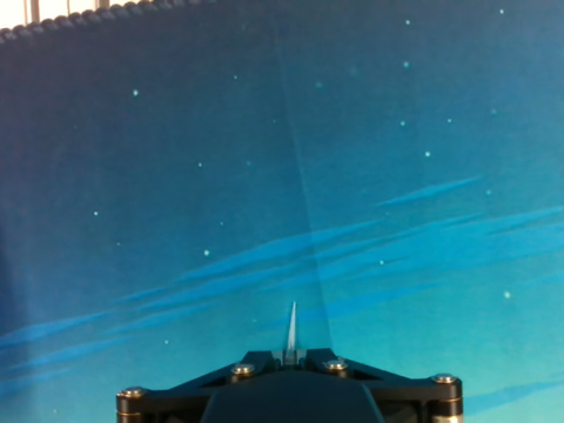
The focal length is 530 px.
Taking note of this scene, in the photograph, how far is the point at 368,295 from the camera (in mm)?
281

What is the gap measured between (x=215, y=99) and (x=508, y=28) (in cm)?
16.3

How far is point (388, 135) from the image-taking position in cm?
28.6

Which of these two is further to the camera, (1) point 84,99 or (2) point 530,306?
(1) point 84,99

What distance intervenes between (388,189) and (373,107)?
4.5 centimetres

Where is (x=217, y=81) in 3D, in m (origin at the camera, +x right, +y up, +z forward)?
(-0.035, 0.071, 0.293)

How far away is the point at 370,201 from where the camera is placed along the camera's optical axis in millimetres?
284

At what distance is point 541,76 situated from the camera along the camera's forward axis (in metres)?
0.283

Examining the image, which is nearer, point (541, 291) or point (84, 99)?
point (541, 291)

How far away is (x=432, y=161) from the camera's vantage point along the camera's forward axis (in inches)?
11.17

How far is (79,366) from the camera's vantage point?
0.943ft

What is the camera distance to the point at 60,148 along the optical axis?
296 millimetres

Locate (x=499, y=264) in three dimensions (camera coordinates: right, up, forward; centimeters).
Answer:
(11.5, -2.8, 27.9)

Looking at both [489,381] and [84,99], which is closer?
[489,381]

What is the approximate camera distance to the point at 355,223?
0.284 metres

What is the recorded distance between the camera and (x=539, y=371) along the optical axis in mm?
274

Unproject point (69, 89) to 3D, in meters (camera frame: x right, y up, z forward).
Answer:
(-0.117, 0.067, 0.298)

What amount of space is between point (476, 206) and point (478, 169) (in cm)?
2.0

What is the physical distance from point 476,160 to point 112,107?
200 mm

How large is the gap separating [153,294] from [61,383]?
6.8cm

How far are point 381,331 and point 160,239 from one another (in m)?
0.129
